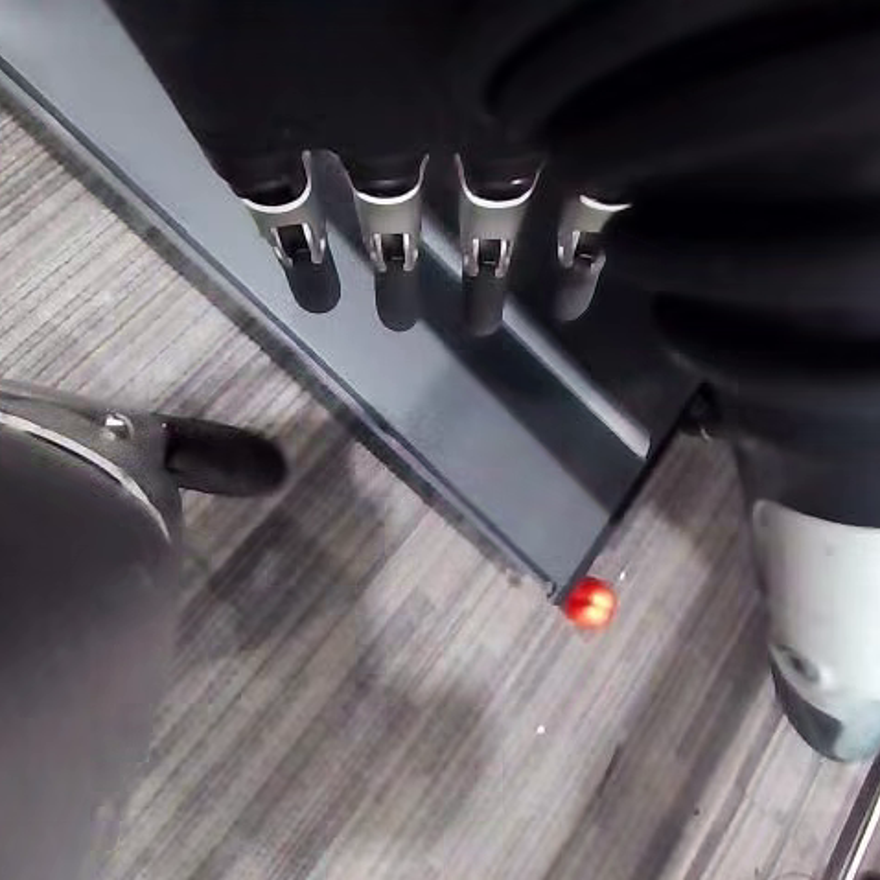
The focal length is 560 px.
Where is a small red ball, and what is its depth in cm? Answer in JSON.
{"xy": [590, 602], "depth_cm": 63.8}
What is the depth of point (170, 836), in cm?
52.0
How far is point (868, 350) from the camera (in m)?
0.064
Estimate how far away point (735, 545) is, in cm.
78.9
